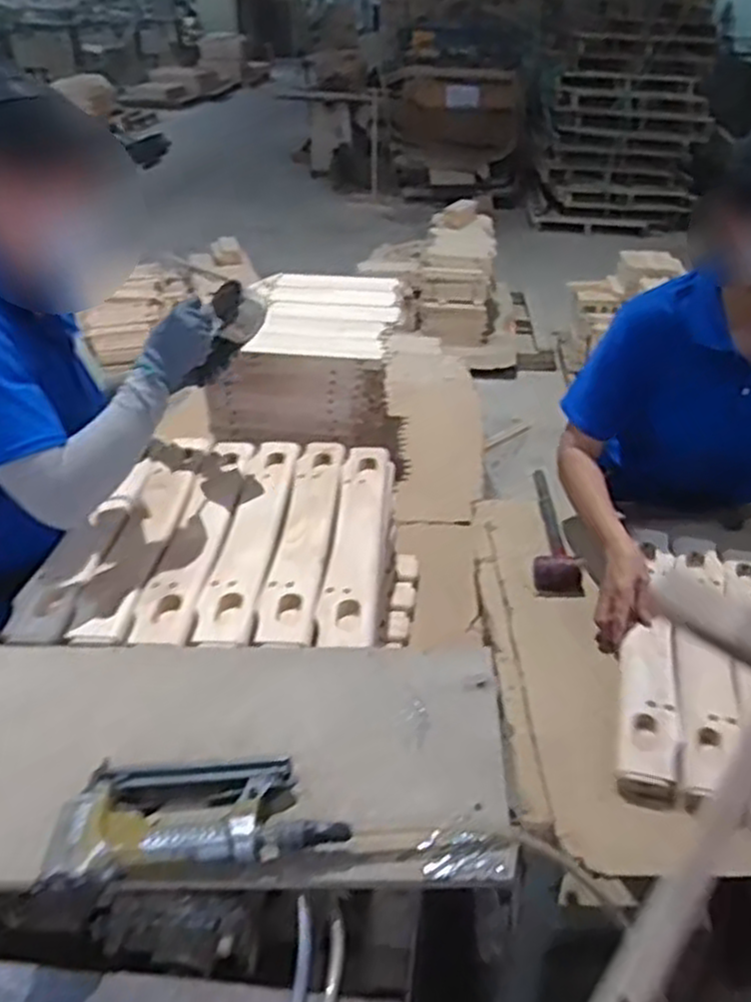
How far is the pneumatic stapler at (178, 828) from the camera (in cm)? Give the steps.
Edge pixels: (47, 848), (352, 828)
Real span ≈ 27.1 cm
Span in the image = √((352 − 47)² + (848 − 828)²) = 306 px
Focal length ≈ 800 px
Depth = focal length × real span ÷ span in the image = 800 × 27.1 ÷ 306 = 70.8 cm
